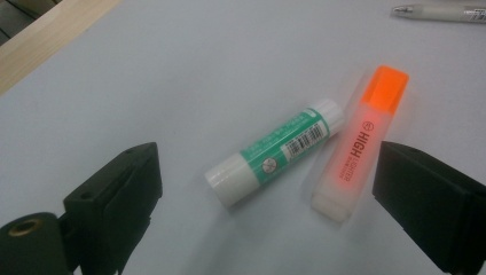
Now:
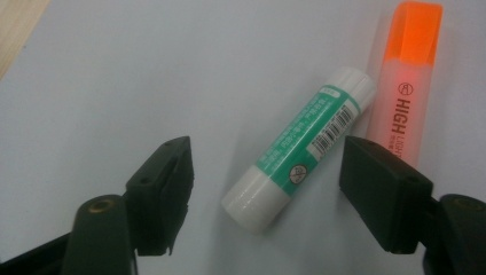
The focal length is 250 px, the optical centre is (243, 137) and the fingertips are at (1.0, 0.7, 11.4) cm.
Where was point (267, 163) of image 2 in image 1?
[247, 152]
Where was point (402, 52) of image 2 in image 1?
[372, 99]
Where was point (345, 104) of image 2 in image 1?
[318, 123]
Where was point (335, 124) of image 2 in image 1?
[307, 136]
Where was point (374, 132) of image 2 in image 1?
[337, 151]
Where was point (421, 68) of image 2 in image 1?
[383, 114]
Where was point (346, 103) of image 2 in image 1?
[319, 123]
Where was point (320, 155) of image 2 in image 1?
[290, 156]
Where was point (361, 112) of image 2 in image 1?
[331, 134]
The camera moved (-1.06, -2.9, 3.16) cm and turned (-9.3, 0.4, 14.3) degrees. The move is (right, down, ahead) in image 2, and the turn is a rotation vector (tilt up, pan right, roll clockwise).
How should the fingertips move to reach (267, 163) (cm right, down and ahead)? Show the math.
In image 1: (247, 152)
Lens distortion: small
With the camera's turn undone = (247, 152) rotated by (9.3, -0.4, -14.3) degrees = (244, 110)
Disparity in y = 110 - 163 = -53 px
Pixels from centre = 110 - 137 = -27 px
Depth = (focal length * move down - pixels from centre * move ahead) / disparity = (250 * (-2.9) - (-27) * 3.16) / (-53) = (-725 - (-85.32)) / (-53) = -639.68 / (-53) = 12.1 cm
Right of the camera = (x - centre x) * depth / focal length = (267 - 243) * 12.1 / 250 = 1.2 cm
Down from the camera = (y - centre y) * depth / focal length = (163 - 137) * 12.1 / 250 = 1.3 cm
Offset = (right, down, depth) - fingertips = (1.2, 1.3, 12.1) - (1.0, 0.7, 11.4) = (0.2, 0.6, 0.7) cm
Between the fingers? maybe
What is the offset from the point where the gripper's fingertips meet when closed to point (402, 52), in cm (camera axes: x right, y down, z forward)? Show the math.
In image 1: (372, 99)
Lens distortion: small
With the camera's turn undone = (372, 99) rotated by (9.3, -0.4, -14.3) degrees = (357, 24)
Disparity in x = 357 - 402 = -45 px
Pixels from centre = 357 - 243 = 114 px
Depth = (focal length * move right - pixels from centre * move ahead) / disparity = (250 * (-1.06) - 114 * 3.16) / (-45) = (-265 - 360.24) / (-45) = -625.24 / (-45) = 13.9 cm
Right of the camera ≈ 9.0 cm
Down from the camera ≈ -4.8 cm
Offset = (right, down, depth) - fingertips = (9.0, -4.8, 13.9) - (1.0, 0.7, 11.4) = (8.0, -5.5, 2.5) cm
Between the fingers? no
